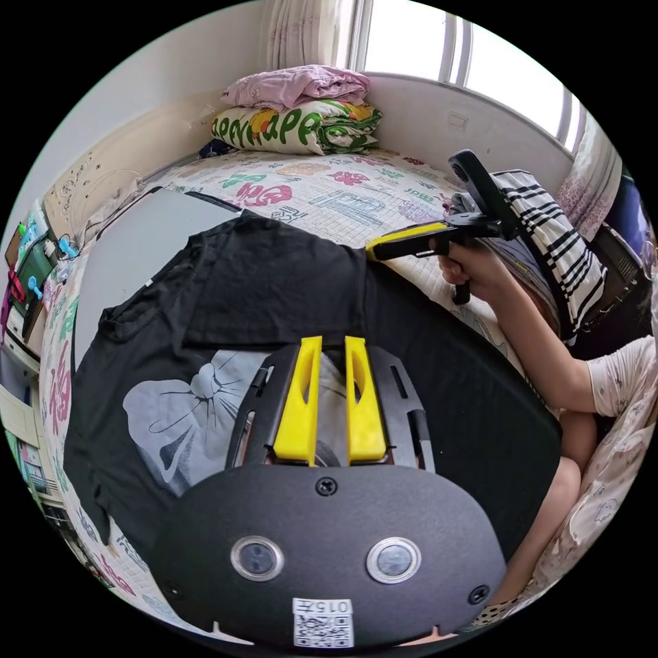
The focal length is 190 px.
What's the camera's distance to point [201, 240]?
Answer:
13.4 inches or so.
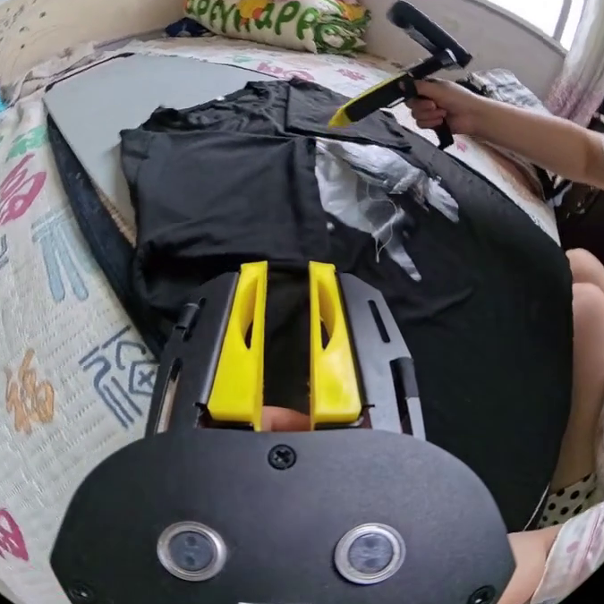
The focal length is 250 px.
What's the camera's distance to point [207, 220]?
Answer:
10.8 inches or so.
